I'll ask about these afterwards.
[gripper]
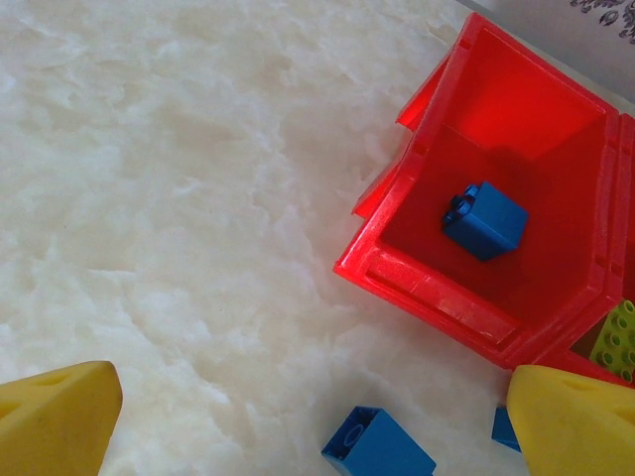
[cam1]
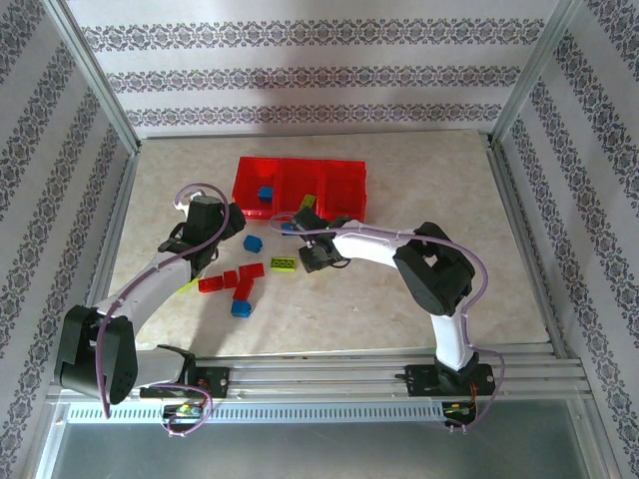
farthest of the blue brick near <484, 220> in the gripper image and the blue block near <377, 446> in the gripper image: The blue brick.
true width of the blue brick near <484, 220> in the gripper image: 5 cm.
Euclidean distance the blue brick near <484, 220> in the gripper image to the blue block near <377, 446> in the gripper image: 15 cm.
